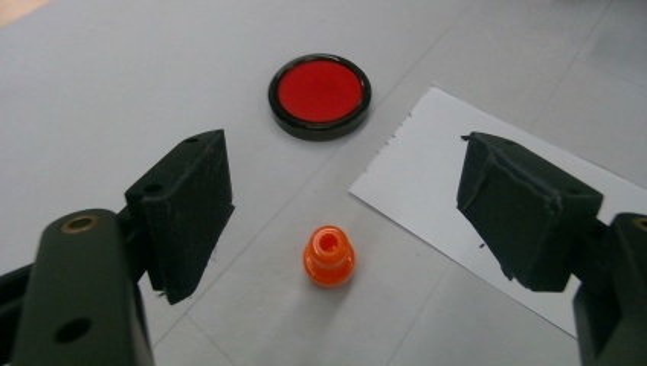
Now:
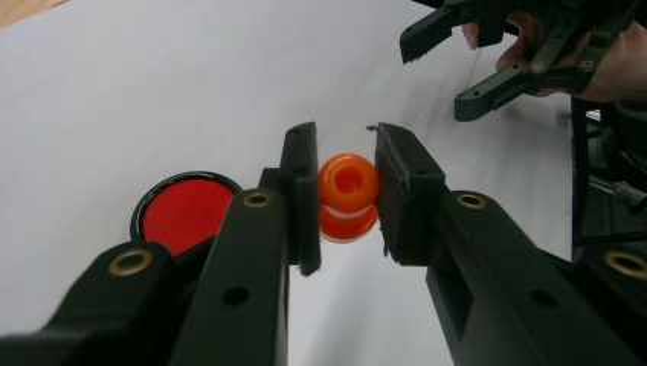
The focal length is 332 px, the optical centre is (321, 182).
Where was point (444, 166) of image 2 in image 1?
[575, 70]
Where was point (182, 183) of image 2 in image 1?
[310, 63]
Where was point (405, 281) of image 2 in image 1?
hidden
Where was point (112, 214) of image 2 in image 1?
[251, 87]
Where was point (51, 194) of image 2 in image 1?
[204, 69]
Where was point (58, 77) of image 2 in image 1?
out of view
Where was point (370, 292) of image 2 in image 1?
hidden
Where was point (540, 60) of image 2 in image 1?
out of view
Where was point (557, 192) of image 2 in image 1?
out of view
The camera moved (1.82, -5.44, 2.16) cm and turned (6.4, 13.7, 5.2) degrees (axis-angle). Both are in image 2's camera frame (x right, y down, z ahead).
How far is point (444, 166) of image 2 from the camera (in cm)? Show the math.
In image 1: (575, 70)
Lens distortion: small
Without the rotation = (575, 70) rotated by (-6.4, -13.7, -5.2) degrees = (454, 106)
Shift in y = 106 - 166 = -60 px
Pixels from centre = 106 - 182 = -76 px
Depth = (focal length × move down - pixels from centre × move ahead) / shift = (332 × (-5.44) - (-76) × 2.16) / (-60) = (-1806.08 - (-164.16)) / (-60) = -1641.92 / (-60) = 27.4 cm
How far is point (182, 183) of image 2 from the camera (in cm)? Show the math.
In image 1: (310, 63)
Lens distortion: small
Without the rotation = (310, 63) rotated by (-6.4, -13.7, -5.2) degrees = (221, 105)
Shift in y = 105 - 183 = -78 px
Pixels from centre = 105 - 182 = -77 px
Depth = (focal length × move down - pixels from centre × move ahead) / shift = (332 × (-5.44) - (-77) × 2.16) / (-78) = (-1806.08 - (-166.32)) / (-78) = -1639.76 / (-78) = 21.0 cm
